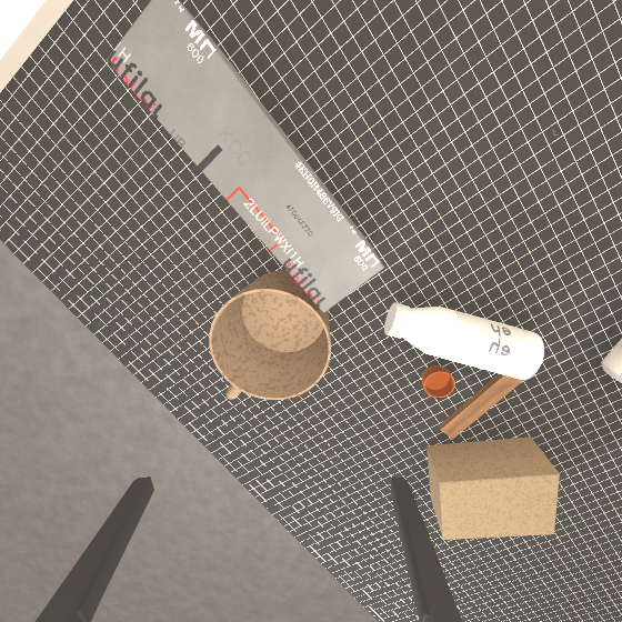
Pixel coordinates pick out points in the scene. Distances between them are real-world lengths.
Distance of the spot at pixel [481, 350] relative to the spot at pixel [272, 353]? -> 0.19m.
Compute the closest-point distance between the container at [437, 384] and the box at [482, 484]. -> 0.07m.
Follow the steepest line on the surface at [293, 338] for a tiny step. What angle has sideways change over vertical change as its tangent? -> 90°.
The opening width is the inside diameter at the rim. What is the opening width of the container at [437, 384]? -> 0.03m.
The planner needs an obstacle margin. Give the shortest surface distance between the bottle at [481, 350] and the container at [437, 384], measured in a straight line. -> 0.02m.
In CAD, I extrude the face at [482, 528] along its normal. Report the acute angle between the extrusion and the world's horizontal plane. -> 90°.
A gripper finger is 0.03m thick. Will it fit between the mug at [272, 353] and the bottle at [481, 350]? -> Yep.
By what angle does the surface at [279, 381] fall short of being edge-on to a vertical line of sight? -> 3°.
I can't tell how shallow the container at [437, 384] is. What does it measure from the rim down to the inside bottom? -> 0.01m.
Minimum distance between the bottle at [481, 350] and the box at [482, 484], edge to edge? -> 0.09m.
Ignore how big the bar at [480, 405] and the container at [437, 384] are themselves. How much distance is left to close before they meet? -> 0.03m.
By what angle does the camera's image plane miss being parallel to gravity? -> 69°.
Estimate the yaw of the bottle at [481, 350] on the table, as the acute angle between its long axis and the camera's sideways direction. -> 15°.
